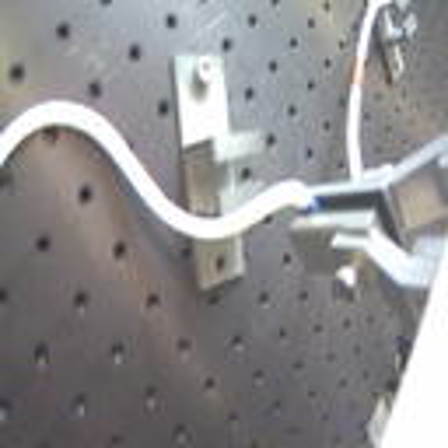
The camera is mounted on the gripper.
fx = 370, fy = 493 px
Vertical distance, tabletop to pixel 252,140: 1 in
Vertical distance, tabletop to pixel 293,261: 0 in
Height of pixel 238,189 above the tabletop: 1 in
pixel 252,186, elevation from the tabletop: 1 in
